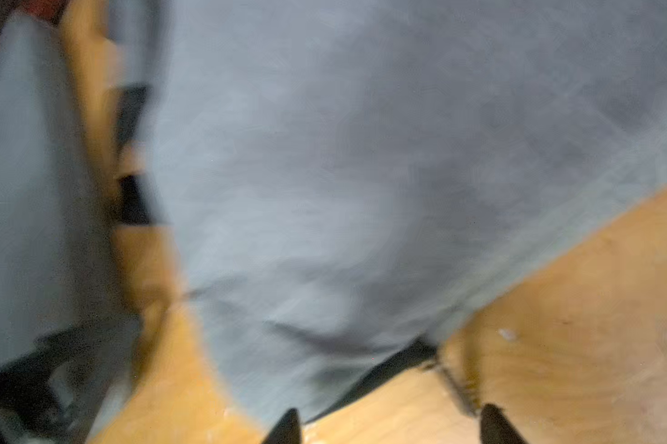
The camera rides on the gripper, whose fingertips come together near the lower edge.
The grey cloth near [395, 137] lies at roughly 11.3 centimeters from the camera.
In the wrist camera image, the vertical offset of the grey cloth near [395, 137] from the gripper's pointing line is 7.2 centimeters up.
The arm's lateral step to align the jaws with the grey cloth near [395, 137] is 0.6 centimeters to the right.
